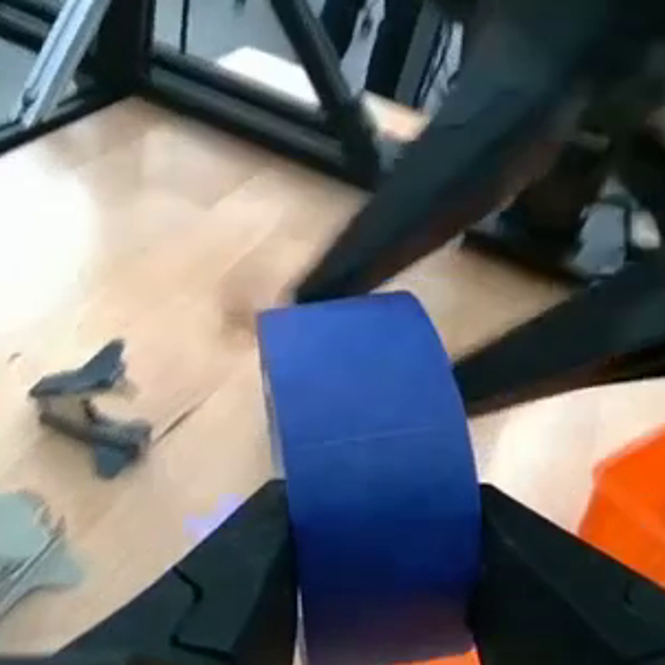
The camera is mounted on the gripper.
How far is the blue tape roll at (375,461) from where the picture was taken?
9.2 cm.

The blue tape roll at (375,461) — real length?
5.3 cm.

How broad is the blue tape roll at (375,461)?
2.4 cm.

